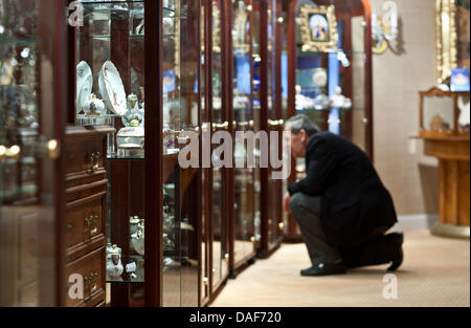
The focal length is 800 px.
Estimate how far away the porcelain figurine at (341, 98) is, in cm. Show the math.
Edges: (339, 86), (339, 108)
Physical size ≈ 16.9 cm
Apparent size = 108 - 86 = 22 px
Depth = focal length · physical size / apparent size = 800 · 16.9 / 22 = 614.5 cm
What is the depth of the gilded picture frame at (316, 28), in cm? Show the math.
Edges: (318, 5), (318, 52)
Physical size ≈ 34.6 cm
Apparent size = 52 - 5 = 47 px
Depth = focal length · physical size / apparent size = 800 · 34.6 / 47 = 588.9 cm
